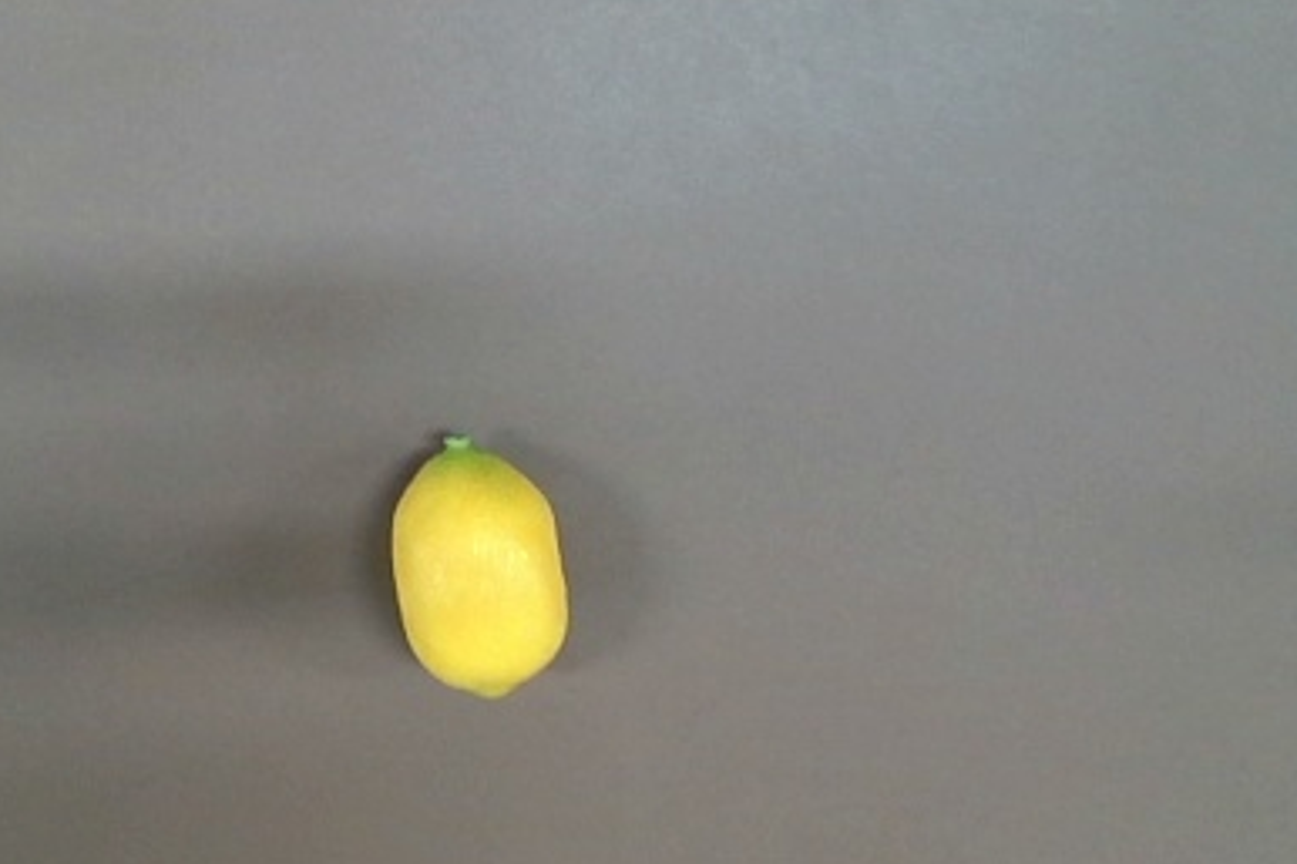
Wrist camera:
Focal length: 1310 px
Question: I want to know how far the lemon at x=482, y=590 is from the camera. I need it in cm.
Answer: 42.8 cm

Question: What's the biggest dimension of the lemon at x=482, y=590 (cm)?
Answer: 9.1 cm

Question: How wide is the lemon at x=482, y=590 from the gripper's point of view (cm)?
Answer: 5.5 cm

